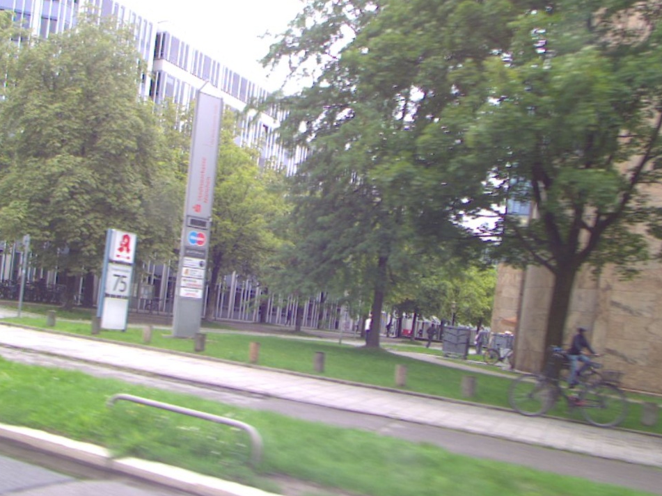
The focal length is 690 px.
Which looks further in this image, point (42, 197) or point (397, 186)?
point (42, 197)

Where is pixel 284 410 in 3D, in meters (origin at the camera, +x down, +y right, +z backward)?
(2.20, -0.67, -9.53)

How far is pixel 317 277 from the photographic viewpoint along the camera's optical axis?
24041 millimetres

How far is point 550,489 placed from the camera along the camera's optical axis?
675 cm

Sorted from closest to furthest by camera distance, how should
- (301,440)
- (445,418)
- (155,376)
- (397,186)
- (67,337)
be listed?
(301,440) < (445,418) < (155,376) < (397,186) < (67,337)

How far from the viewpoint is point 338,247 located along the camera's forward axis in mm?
22681

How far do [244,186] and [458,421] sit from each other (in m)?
26.8

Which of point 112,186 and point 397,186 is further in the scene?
point 112,186

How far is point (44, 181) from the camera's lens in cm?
2644

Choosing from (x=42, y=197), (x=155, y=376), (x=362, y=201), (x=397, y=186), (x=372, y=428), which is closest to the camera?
(x=372, y=428)

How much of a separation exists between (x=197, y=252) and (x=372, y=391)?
9991mm

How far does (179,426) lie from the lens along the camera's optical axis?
635cm

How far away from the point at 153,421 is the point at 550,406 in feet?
24.8

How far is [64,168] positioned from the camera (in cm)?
2596

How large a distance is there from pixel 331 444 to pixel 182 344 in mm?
10250

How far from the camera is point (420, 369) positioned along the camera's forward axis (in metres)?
20.2

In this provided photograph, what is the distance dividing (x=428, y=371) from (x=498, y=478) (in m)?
12.7

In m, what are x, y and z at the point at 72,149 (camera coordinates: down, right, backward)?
(-3.76, -10.27, -26.85)

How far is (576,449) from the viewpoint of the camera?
30.1ft

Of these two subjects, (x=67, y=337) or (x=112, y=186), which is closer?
(x=67, y=337)

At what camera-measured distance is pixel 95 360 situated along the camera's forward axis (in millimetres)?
12354

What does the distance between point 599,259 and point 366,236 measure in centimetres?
736

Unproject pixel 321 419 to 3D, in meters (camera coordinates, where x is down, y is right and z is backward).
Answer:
(2.26, -0.14, -9.29)
